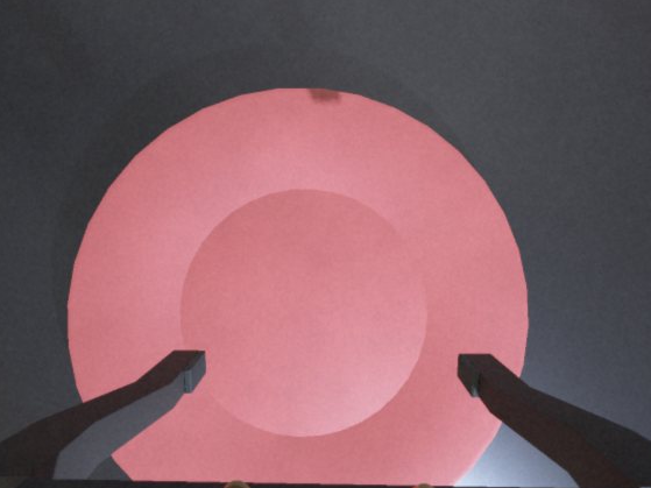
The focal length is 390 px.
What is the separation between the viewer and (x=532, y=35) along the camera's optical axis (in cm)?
25.1

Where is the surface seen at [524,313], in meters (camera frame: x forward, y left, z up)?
(0.222, -0.115, -0.041)

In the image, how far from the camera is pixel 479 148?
0.246 metres

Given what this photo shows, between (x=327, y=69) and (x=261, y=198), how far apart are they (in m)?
0.091

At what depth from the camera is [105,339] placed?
0.210 metres

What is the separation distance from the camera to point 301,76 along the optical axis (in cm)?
24.0

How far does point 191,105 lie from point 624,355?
313 millimetres

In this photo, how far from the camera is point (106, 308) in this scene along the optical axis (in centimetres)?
21.1

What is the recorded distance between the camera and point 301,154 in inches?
8.96

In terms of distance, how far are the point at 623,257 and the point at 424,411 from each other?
16.2cm

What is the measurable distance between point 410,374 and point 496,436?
69mm

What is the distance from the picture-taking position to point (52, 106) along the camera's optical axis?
0.229 metres

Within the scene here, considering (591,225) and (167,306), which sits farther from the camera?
(591,225)

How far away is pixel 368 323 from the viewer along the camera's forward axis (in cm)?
23.2

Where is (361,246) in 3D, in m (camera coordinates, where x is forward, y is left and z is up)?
(0.234, -0.022, -0.002)

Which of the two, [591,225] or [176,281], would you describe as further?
[591,225]

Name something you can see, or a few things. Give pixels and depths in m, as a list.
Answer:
- plate [301, 294]: 0.230 m
